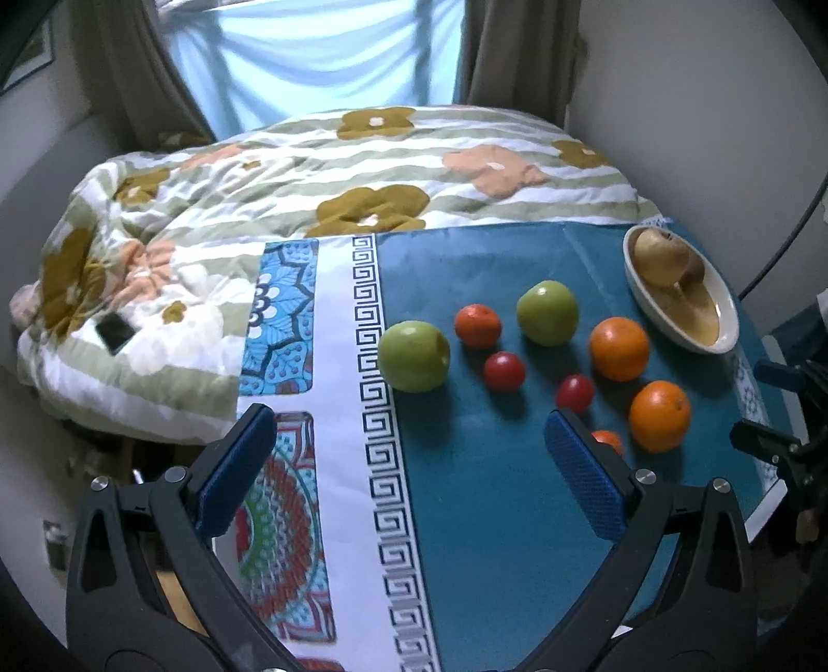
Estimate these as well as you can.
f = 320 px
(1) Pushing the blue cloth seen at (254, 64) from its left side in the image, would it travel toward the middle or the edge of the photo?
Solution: The middle
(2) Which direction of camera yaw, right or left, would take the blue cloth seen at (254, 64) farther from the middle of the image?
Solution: Right
